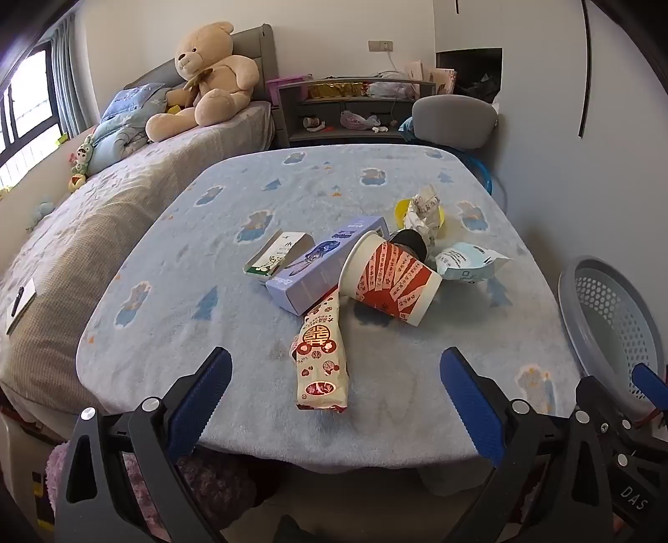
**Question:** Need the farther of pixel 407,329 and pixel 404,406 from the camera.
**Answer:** pixel 407,329

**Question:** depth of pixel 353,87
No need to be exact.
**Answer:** 134 cm

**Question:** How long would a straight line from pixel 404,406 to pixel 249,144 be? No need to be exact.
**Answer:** 133 cm

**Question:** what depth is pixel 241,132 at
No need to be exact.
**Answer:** 103 cm

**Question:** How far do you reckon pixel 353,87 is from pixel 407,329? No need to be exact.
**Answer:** 175 cm

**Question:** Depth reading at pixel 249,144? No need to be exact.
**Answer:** 112 cm

